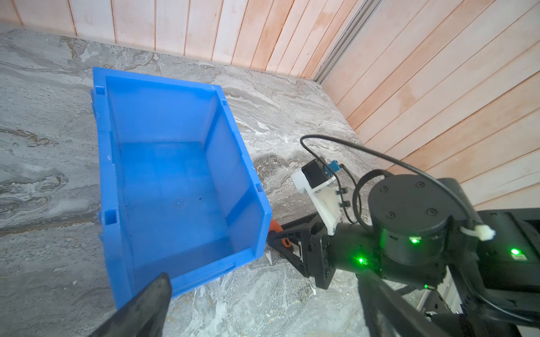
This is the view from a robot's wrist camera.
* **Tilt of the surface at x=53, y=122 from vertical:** 90 deg
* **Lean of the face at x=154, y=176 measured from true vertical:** 89 deg
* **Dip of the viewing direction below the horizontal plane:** 46 deg
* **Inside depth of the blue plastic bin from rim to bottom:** 10.8cm
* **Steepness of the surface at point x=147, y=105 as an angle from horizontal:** 90 deg
